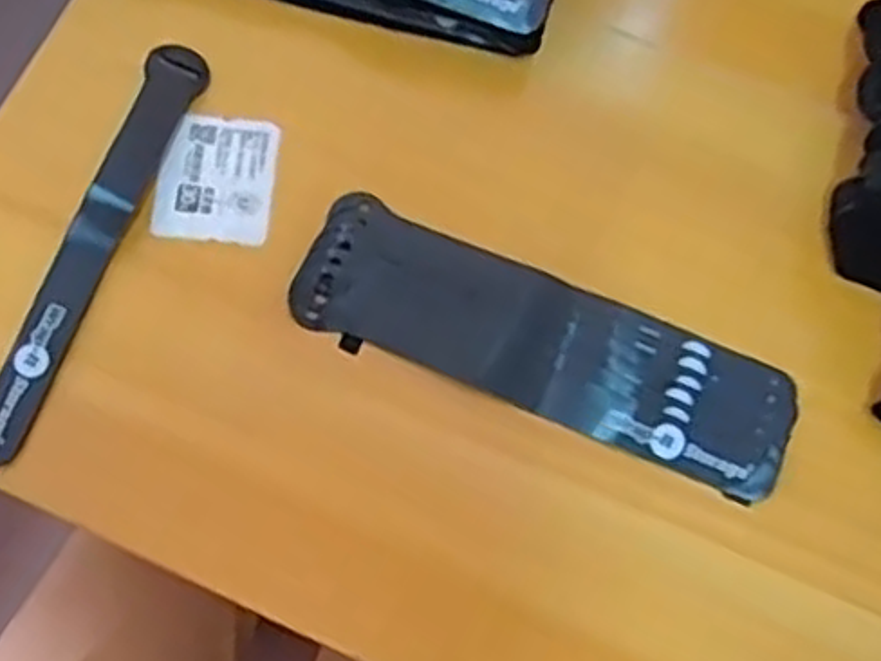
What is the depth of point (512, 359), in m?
0.439
